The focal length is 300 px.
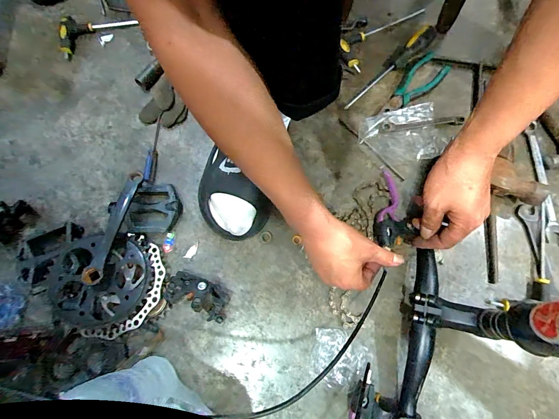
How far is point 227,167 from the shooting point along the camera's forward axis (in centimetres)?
44.4

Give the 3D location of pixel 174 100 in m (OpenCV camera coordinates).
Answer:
(-0.188, -0.195, 0.538)

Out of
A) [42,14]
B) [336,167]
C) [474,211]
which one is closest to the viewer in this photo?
[474,211]

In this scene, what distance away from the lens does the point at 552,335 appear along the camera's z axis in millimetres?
236

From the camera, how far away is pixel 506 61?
0.282 m

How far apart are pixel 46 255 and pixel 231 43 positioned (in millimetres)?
410

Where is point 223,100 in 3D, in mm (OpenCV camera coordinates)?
(-49, -95, 265)

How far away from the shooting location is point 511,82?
27.4 centimetres

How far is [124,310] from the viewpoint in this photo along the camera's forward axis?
0.419 m

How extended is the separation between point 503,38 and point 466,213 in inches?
18.40

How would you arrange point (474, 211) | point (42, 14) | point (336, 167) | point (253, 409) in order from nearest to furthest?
point (474, 211) → point (253, 409) → point (336, 167) → point (42, 14)

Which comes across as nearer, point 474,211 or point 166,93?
point 474,211

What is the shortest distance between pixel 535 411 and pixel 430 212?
316 millimetres

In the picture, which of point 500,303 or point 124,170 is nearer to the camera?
point 500,303

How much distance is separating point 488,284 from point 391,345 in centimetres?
17.6

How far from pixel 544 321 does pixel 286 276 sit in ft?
0.977

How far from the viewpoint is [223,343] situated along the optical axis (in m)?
0.438

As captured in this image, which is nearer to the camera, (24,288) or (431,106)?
(24,288)

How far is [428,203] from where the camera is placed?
359mm

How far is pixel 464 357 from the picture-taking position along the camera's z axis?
429 mm

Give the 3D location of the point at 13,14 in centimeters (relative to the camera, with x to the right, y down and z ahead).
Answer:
(-52.8, -38.8, 60.0)

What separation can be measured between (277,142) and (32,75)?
51.3 cm

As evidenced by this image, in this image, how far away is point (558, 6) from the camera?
9.06 inches
